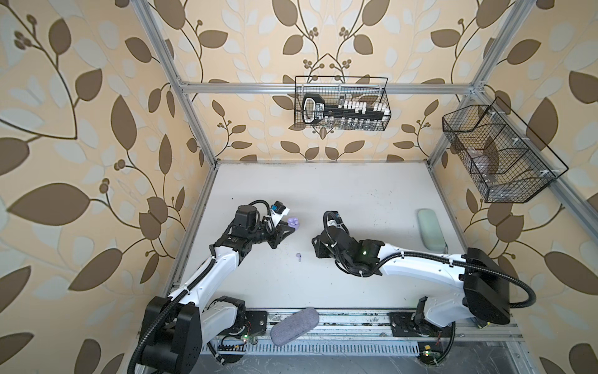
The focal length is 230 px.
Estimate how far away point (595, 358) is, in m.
0.549
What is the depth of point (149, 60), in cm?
79.5
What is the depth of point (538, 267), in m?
0.677
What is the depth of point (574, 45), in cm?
59.6
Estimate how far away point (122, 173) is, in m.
0.681
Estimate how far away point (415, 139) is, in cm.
115.2
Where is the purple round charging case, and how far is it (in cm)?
(293, 222), 82.0 cm
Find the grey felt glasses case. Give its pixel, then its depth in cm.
(305, 320), 72.9 cm
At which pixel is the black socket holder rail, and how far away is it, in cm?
(357, 115), 84.0 cm
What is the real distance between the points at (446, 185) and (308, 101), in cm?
83.6
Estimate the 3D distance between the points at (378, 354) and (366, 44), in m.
1.029
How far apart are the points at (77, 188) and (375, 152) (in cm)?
114.4
